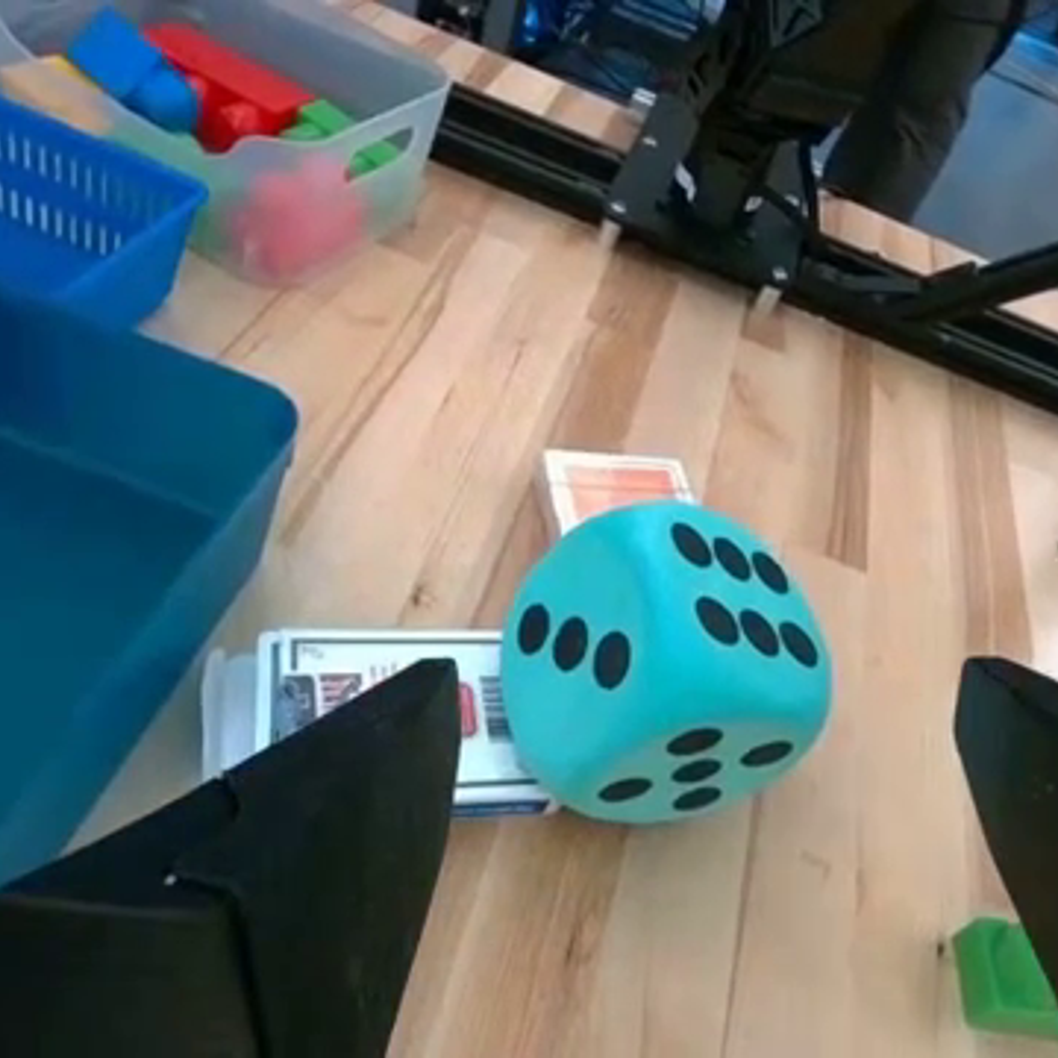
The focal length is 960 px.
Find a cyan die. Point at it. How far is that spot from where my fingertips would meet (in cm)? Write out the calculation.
Where the fingertips would meet: pixel (726, 704), depth ≈ 11.0 cm
Cyan die: pixel (662, 662), depth ≈ 26.9 cm
Forward = object depth − fingertip depth = 26.9 − 11.0 = 15.9 cm
Right of the fingertips ≈ -0.3 cm
Down from the fingertips ≈ 1.6 cm
Distance = √(forward² + right² + down²) = √(15.9² + (-0.3)² + 1.6²) = 16.0 cm
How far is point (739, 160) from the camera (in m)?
0.564
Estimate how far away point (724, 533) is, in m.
0.319
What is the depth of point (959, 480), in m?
0.540
